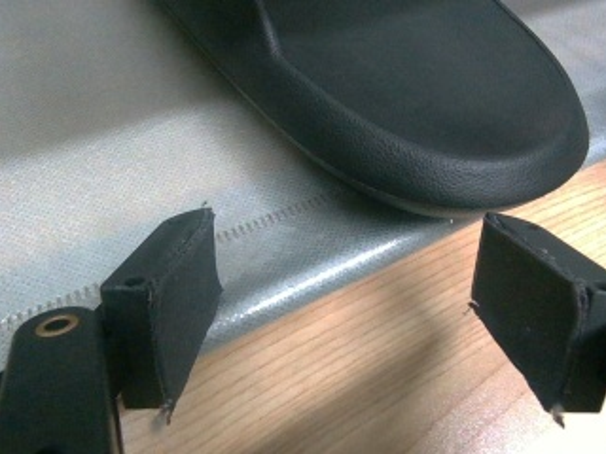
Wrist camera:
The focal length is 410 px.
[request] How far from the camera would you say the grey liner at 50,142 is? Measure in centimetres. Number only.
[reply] 13
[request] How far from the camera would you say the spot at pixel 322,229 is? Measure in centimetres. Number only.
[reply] 12
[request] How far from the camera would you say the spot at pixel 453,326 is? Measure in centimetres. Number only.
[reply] 11
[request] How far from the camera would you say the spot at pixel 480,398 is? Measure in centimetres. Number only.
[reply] 10
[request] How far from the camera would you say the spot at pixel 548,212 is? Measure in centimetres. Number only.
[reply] 14
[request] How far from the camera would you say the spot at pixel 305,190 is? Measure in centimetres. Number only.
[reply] 13
